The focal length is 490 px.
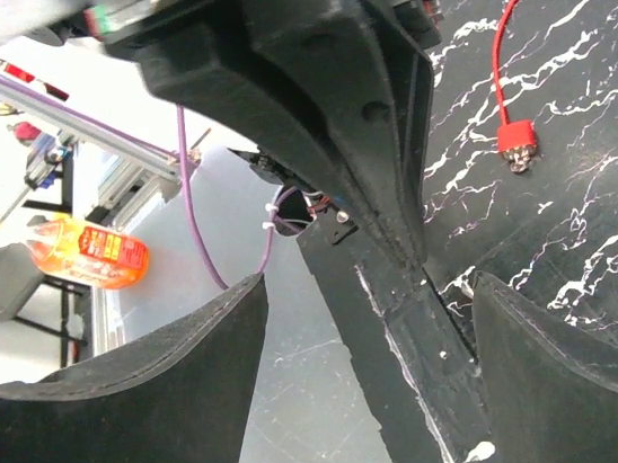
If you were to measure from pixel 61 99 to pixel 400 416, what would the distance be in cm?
68.4

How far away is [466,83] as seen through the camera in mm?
543

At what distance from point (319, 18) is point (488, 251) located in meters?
0.400

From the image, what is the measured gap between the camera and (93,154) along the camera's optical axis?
1.154 metres

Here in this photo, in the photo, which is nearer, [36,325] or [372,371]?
[372,371]

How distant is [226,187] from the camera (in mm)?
808

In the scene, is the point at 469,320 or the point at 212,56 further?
the point at 469,320

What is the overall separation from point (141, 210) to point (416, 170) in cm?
87.0

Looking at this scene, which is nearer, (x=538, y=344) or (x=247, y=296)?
(x=538, y=344)

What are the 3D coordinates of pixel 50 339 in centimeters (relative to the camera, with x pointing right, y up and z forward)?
(-124.0, -52.3, 255.6)

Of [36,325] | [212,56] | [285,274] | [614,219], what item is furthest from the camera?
[36,325]

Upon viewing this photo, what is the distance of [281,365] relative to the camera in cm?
59.1

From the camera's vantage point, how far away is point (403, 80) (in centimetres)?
15.9

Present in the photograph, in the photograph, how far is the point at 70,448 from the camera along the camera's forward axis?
0.058 m

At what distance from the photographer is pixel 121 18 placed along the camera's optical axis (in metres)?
0.114

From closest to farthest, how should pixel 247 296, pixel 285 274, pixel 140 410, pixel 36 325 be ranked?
pixel 140 410
pixel 247 296
pixel 285 274
pixel 36 325

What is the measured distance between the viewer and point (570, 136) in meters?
0.434

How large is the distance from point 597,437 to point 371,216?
0.370ft

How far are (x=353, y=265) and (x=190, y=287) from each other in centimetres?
31.6

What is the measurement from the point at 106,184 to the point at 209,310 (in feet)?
3.354

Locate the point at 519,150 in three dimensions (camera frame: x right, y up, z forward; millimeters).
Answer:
(204, 79, 449)

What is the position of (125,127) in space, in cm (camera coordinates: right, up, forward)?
(-29.8, 17.2, 84.7)

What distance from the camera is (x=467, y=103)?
53.2 centimetres
